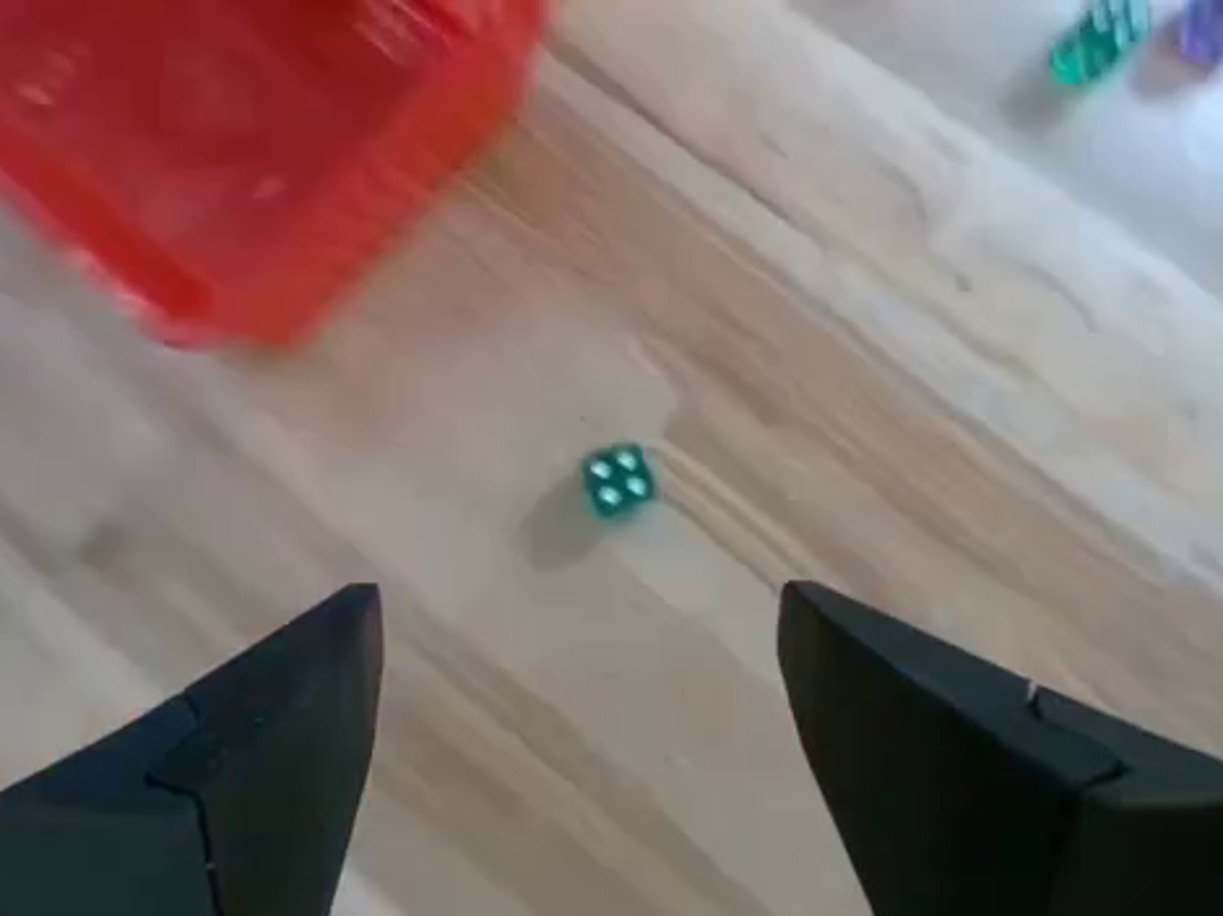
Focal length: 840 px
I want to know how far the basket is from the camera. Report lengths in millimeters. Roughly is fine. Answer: approx. 206 mm
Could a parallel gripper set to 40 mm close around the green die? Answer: yes
